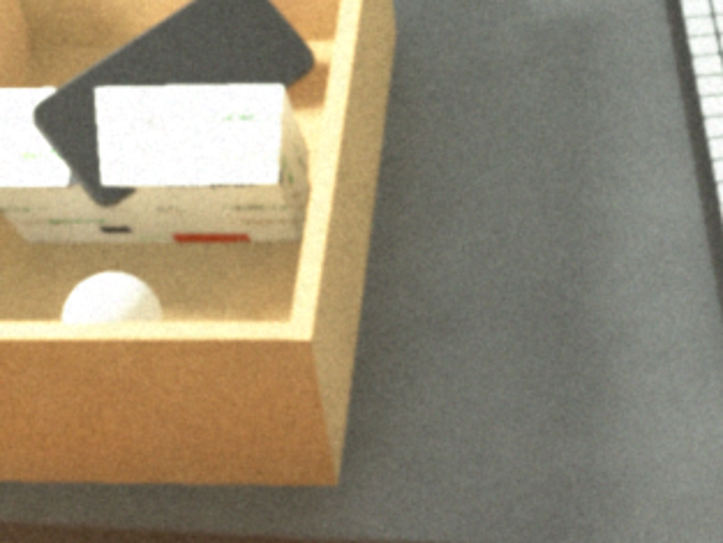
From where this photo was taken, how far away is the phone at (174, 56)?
~47.4 in.
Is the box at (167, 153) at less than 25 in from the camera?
No.
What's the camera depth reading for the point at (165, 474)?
~44.4 in.
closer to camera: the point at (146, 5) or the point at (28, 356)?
The point at (28, 356).
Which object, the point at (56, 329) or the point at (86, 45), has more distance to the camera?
The point at (86, 45).
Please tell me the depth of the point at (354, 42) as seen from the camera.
~46.8 in.
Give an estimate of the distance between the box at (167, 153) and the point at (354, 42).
~4.9 in.
